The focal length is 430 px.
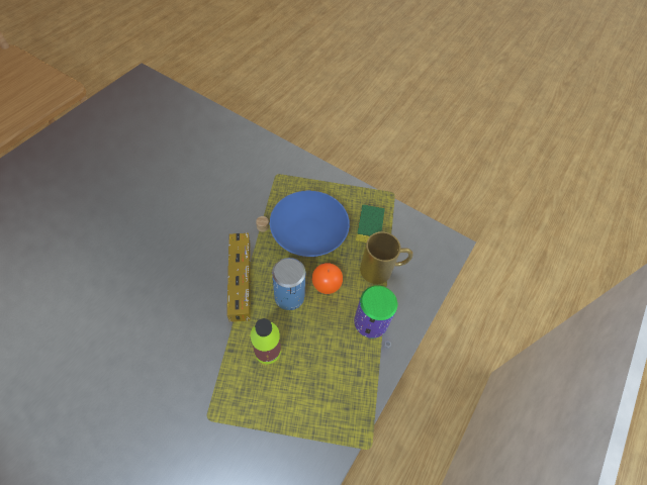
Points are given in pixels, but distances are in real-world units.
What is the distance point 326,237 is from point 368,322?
265 mm

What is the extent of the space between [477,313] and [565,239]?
561 millimetres

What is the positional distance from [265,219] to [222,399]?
41.2cm

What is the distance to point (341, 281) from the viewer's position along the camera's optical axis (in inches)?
36.94

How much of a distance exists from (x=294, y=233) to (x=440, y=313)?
826mm

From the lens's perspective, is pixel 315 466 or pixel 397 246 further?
pixel 397 246

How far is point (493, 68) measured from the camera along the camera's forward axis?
2.43m

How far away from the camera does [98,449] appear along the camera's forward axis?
0.79m

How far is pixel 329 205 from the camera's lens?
41.88 inches

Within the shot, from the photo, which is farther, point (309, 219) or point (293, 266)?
point (309, 219)

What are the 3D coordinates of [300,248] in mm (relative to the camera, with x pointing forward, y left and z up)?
(1021, 53, -13)

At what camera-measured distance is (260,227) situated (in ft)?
3.38

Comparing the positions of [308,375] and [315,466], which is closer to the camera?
[315,466]

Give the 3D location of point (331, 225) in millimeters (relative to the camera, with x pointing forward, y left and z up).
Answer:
(1056, -18, 41)

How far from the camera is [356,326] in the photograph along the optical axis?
919 mm

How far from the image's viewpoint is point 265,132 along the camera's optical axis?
122.1 cm

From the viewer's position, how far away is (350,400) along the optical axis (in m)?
0.85
